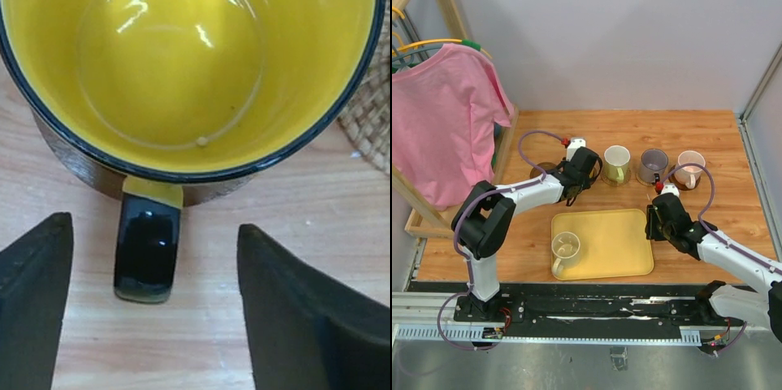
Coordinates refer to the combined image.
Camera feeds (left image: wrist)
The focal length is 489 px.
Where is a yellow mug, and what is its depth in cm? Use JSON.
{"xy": [186, 31], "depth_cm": 18.2}
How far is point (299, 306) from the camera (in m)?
0.085
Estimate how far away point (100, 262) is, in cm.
20.1
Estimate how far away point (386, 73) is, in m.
0.198
